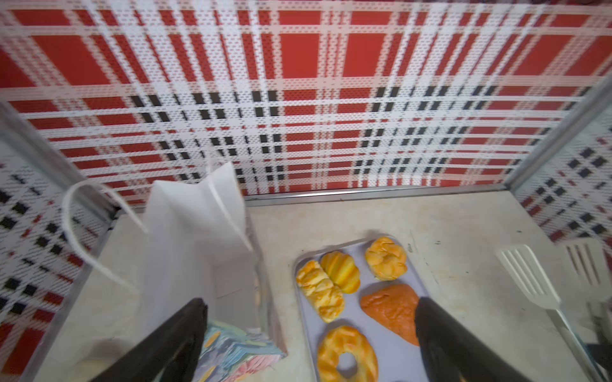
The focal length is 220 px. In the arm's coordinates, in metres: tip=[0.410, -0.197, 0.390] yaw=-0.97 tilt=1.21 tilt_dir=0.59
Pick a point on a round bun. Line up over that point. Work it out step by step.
Round bun: at (343, 340)
Going straight down, the gripper lands at: (305, 378)
Offset right in the image ≈ 0.067 m
Offset up in the image ≈ 0.047 m
Image right, in the arm's axes = (cos(yaw), sin(yaw)) = (cos(-0.97), sin(-0.97)) = (0.565, -0.825)
Image up, in the arm's axes = (-sin(yaw), cos(yaw)) = (0.825, 0.565)
Move = offset right × image right + offset up × image up = 0.067 × (0.565, -0.825) + 0.047 × (0.825, 0.565) = (0.077, -0.029) m
Goal = tip + move = (0.410, -0.197) + (0.077, -0.029) = (0.487, -0.226) m
Distance to move = √(0.077² + (-0.029)²) = 0.082 m
Lined up already (within 0.02 m)? 0.082 ≥ 0.02, so no
